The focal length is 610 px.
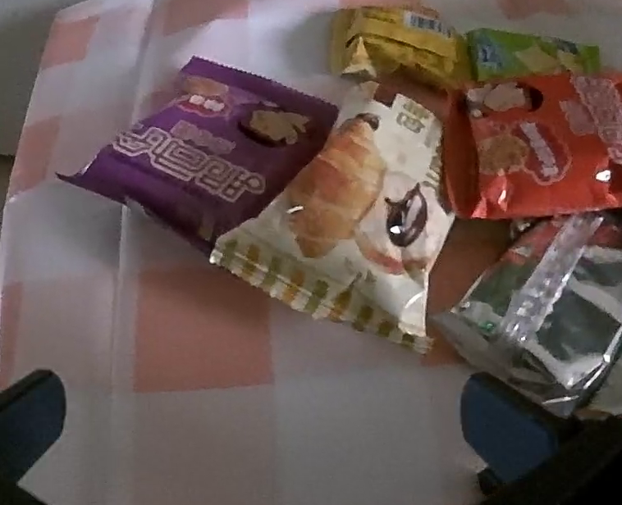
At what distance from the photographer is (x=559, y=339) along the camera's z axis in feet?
0.673

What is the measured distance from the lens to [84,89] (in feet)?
1.103

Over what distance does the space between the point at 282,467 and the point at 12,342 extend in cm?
12.9

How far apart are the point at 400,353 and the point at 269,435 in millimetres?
59

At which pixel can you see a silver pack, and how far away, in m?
(559, 313), 0.210 m

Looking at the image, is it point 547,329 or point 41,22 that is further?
point 41,22

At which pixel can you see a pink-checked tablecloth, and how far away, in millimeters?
(206, 338), 239 millimeters

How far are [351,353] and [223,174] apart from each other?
0.290ft

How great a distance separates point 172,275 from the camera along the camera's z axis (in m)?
0.256

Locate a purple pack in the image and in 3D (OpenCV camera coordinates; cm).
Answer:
(189, 149), at (-5.0, -4.3, 25.0)

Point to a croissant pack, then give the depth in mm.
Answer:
(345, 215), 207 mm

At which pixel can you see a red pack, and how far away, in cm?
(567, 149), 23.1 cm

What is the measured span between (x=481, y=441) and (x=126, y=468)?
0.139 metres

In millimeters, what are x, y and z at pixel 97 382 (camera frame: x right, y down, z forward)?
(-85, 52, 230)

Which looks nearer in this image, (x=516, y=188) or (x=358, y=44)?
(x=516, y=188)

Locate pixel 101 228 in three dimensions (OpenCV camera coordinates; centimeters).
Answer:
(-9.7, -1.1, 27.3)

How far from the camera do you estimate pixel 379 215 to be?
0.208m

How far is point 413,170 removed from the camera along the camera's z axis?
23.0 centimetres

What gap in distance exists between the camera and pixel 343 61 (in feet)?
1.039

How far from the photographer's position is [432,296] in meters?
0.247

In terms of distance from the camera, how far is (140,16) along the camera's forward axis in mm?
378

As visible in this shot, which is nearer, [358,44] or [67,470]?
[67,470]
